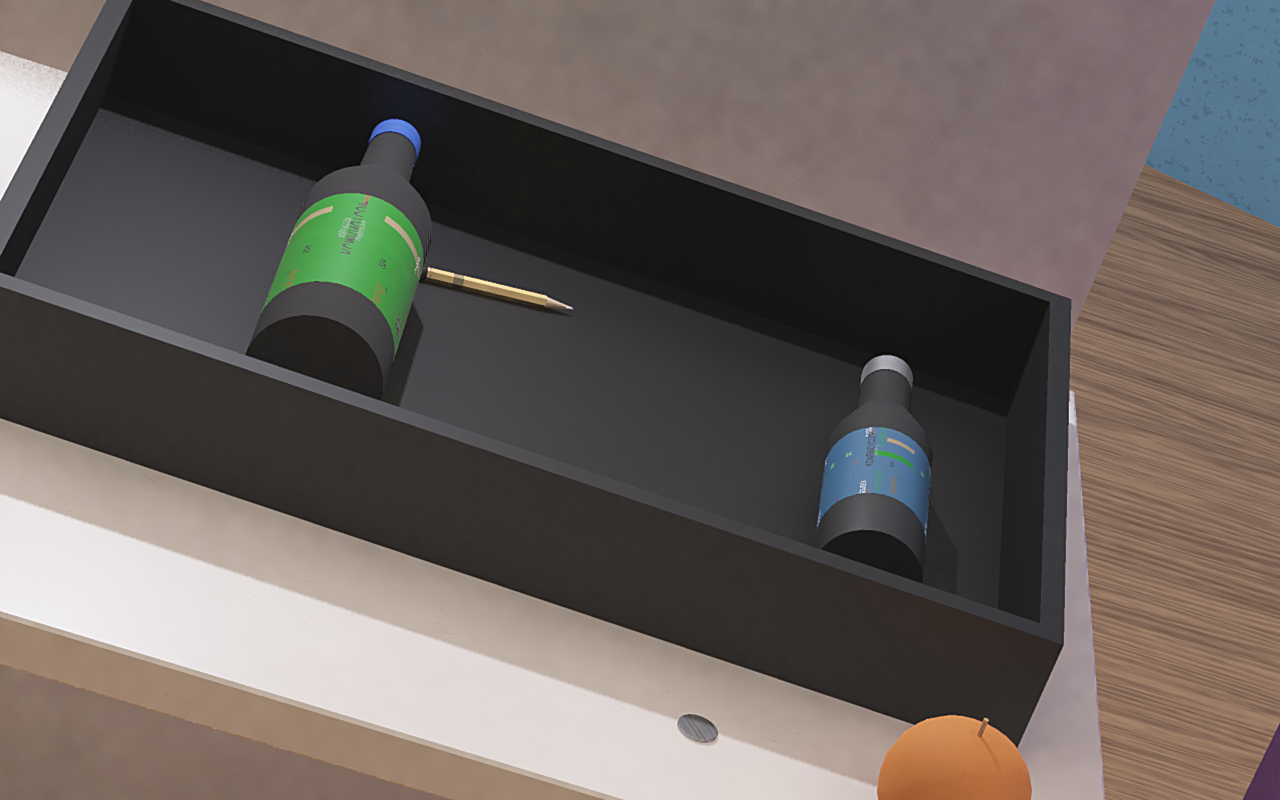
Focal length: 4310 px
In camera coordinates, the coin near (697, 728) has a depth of 220 centimetres.
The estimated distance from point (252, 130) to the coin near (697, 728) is 56 centimetres.
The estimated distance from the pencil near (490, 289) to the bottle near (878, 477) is 29 centimetres.
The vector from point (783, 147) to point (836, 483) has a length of 41 centimetres.
